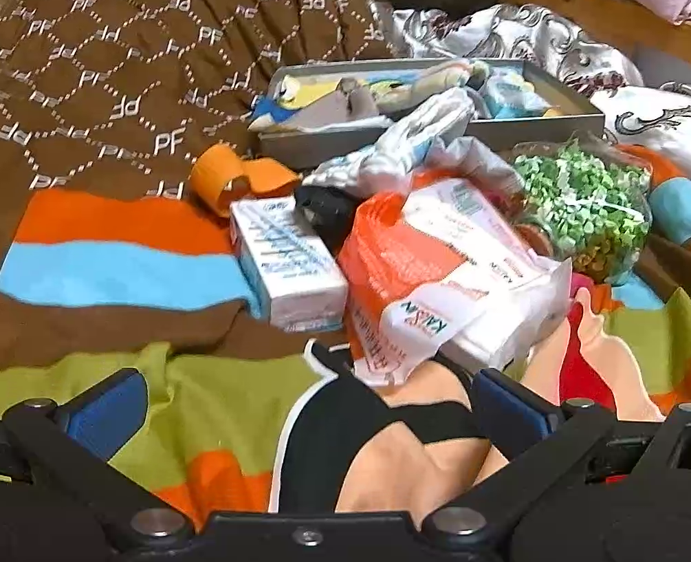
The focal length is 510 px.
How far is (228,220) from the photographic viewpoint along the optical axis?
0.376 meters

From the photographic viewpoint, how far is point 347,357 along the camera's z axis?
28.5 centimetres

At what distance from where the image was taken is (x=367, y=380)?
0.254m

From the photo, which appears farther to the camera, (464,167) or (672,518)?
(464,167)

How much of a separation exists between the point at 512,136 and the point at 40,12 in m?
0.589

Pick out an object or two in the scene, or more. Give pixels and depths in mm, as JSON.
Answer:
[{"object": "orange fabric roll", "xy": [235, 178], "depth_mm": 357}, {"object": "small white-and-blue carton", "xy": [287, 264], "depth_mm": 315}, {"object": "shallow grey metal tray", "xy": [544, 123], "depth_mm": 426}]

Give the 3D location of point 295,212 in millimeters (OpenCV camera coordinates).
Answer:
(-36, -49, 361)

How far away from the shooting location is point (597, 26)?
600mm

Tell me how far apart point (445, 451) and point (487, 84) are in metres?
0.365

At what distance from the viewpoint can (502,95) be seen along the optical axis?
455 mm

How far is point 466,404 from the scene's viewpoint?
0.831ft

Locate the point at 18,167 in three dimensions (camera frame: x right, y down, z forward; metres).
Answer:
(-0.254, -0.085, 0.330)

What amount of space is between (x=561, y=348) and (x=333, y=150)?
0.890 feet

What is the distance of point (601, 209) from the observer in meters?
0.353

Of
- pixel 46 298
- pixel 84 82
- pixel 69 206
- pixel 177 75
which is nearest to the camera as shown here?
pixel 46 298

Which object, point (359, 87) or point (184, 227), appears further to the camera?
point (359, 87)

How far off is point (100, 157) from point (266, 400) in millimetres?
284

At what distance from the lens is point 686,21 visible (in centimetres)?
46.8
